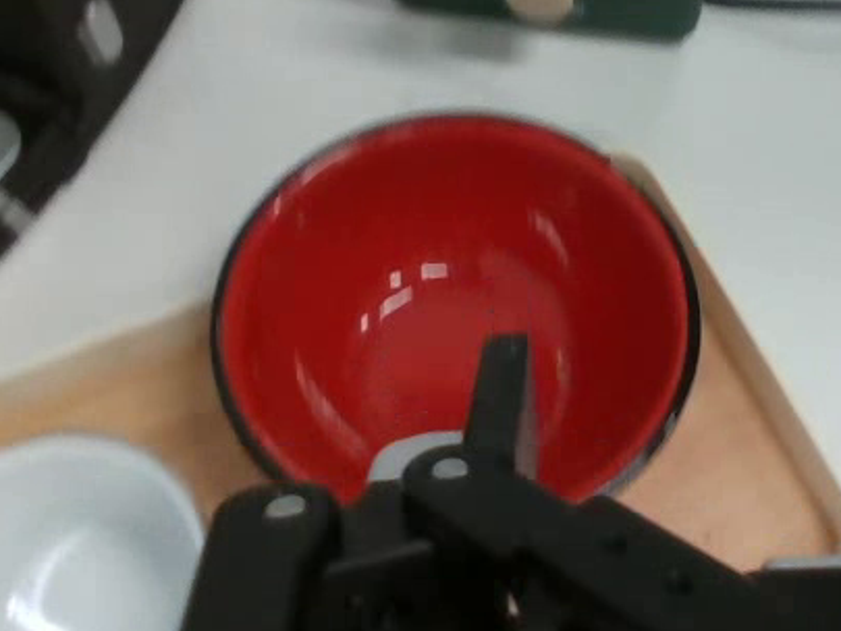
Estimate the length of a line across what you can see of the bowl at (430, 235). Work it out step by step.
Actual size ~ 15.3 cm
Opposite edges: (214, 309), (696, 305)
Apparent size = sqrt((696 - 214)**2 + (309 - 305)**2) = 482 px
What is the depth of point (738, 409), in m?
0.46
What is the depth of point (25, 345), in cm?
44.7
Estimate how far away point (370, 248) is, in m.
0.45
